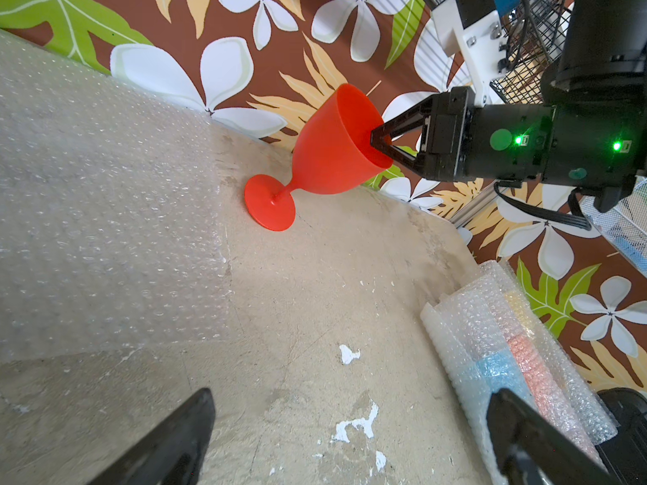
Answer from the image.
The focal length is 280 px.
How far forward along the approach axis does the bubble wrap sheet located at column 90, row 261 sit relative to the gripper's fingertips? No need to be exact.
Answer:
12 cm along the approach axis.
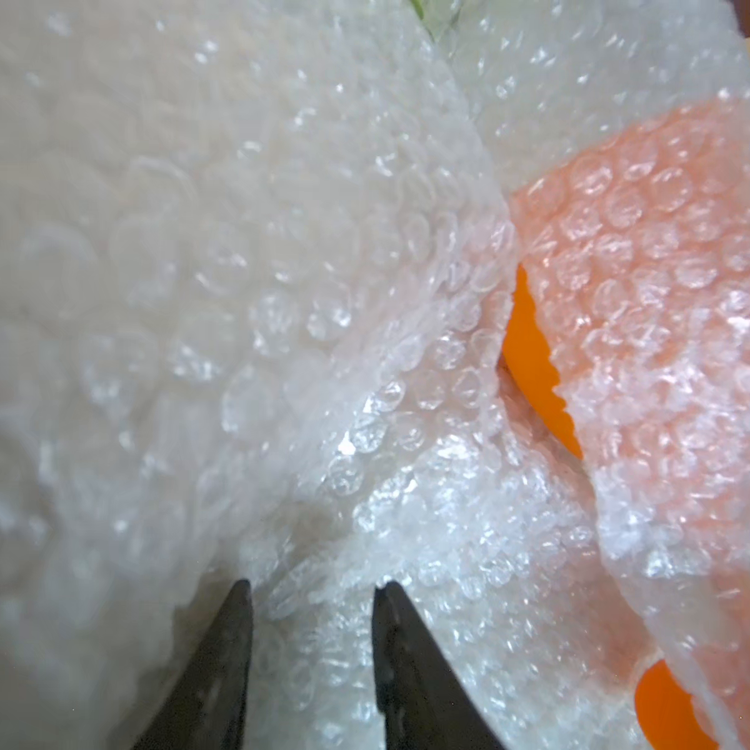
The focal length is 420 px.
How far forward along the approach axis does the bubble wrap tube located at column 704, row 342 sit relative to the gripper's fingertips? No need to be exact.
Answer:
4 cm along the approach axis.
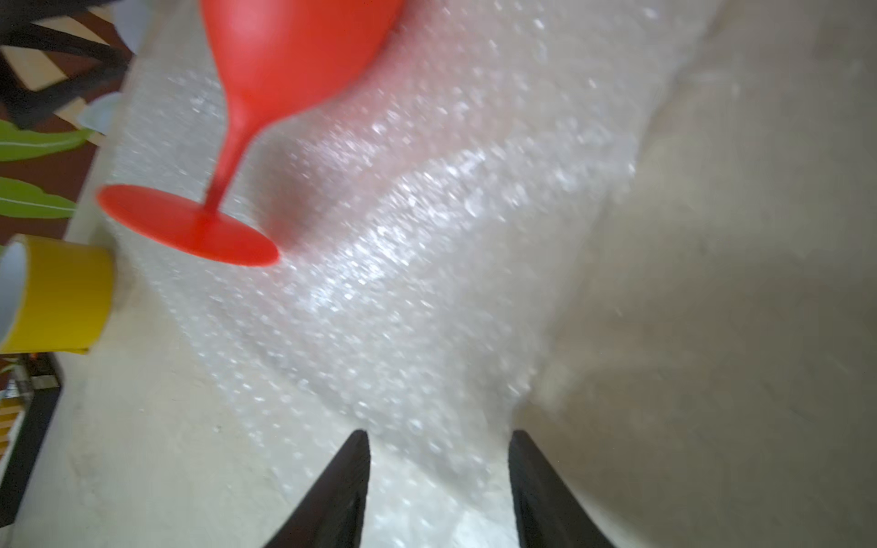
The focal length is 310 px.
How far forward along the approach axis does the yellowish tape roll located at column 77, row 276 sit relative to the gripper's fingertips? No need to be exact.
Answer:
16 cm along the approach axis.
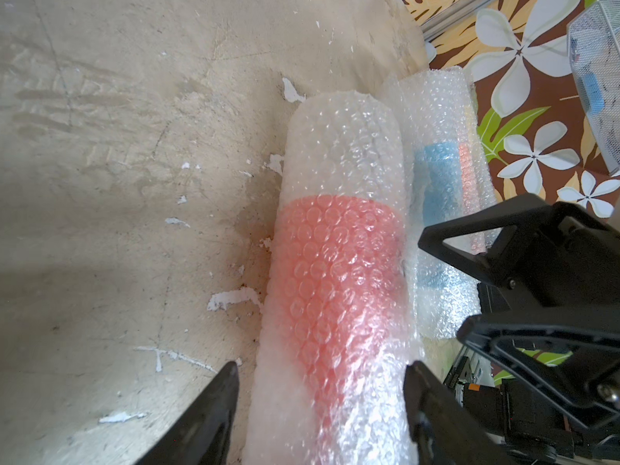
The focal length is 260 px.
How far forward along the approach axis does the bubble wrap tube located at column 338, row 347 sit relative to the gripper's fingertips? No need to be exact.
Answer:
3 cm along the approach axis.
